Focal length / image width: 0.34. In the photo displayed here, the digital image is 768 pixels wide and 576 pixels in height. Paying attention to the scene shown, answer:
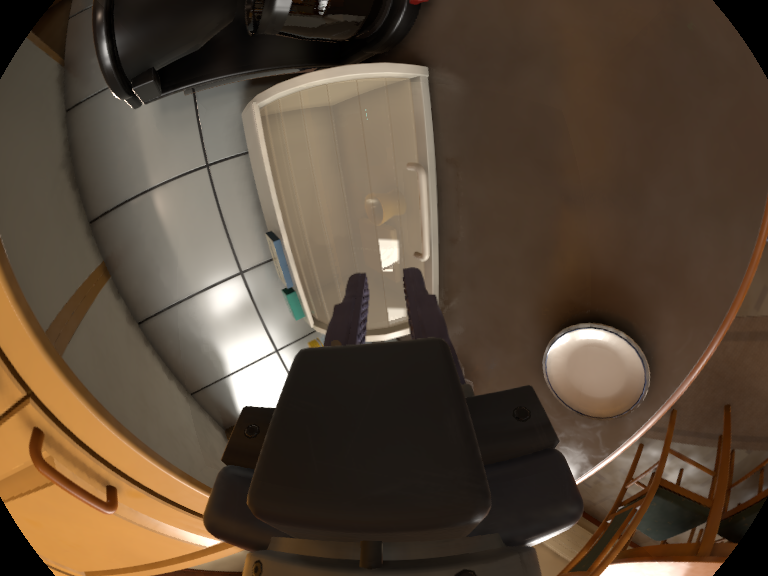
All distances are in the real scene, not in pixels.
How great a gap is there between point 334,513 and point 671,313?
0.281m

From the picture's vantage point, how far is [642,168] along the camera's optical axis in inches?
4.67

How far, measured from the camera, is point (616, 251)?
167 mm

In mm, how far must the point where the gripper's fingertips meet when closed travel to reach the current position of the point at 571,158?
195

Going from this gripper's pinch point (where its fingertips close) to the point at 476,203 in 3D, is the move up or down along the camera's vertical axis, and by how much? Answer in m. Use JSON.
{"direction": "up", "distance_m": 0.094}

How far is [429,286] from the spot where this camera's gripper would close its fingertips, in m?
0.238

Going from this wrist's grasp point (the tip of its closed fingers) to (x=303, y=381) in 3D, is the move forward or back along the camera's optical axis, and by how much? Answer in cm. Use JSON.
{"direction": "back", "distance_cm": 12.6}

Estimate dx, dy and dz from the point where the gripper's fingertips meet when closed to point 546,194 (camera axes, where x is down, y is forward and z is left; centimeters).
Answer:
(-8.5, 3.7, -15.3)

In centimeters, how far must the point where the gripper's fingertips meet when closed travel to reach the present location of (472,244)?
18.7

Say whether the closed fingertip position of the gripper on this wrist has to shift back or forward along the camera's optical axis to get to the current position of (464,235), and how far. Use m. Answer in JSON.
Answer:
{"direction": "forward", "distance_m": 0.148}

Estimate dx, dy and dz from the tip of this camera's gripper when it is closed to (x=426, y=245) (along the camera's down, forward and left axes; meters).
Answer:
(-0.050, 0.157, -0.052)

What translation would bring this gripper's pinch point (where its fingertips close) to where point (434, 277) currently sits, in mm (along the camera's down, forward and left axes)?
(-12, 215, -73)

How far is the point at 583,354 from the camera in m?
0.222

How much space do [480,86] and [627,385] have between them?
13.62 inches

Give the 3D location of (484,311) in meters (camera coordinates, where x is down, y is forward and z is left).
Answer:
(0.032, 0.340, -0.137)

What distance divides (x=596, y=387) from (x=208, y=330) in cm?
62.6

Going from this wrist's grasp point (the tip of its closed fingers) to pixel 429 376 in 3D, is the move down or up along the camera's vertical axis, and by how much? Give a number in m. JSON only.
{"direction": "down", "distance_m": 0.018}

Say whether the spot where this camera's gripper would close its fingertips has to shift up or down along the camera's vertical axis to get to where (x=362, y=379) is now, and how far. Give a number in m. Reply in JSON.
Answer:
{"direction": "down", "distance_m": 0.019}

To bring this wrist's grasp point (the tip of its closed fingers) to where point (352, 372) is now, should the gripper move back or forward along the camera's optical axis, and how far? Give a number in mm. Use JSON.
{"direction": "back", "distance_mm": 125}

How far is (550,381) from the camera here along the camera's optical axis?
265 mm
